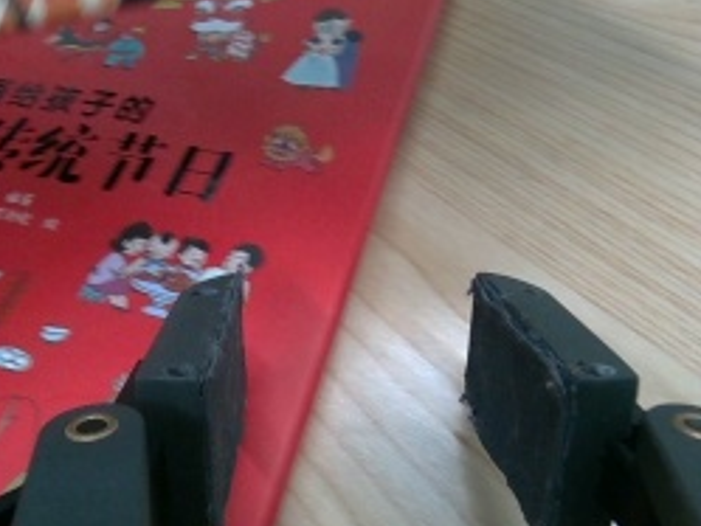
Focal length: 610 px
How far away from the viewer does the point at (440, 423) sit, in mm?
114

Camera distance of the point at (463, 507), in mm?
105

Depth to the point at (434, 507), please. Give it in mm.
106

I'd like to know the distance between the point at (440, 423) and the point at (420, 361). Give it in mm.
13

Estimate the distance between the camera and the point at (12, 364). Give it in mm.
116

Distance of the point at (480, 322) from the lens, in mm?
89

What's the length of the vector from the point at (434, 507) to the point at (463, 507), in mm?
5

If I drew a straight line from the point at (12, 364) to the point at (480, 322), how long would it be, in mm?
90

